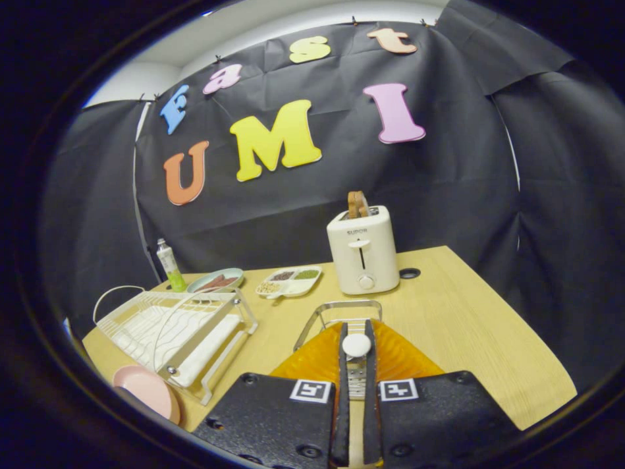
[request] how far is the small plate near 215,280 from the surface at 443,151 in real life
[reply] 0.903 m
[request] how far is the surface at 302,172 from the white toaster near 363,257 in real life
[reply] 0.463 m
[request] how far is the surface at 222,245 from the surface at 323,115 in real life
[reply] 0.687 m
[request] how far is the surface at 434,306 from the surface at 276,234 in real life
[reply] 0.597 m
[request] Is the camera closer to the white toaster near 363,257 than to the small plate near 215,280?
[reply] yes
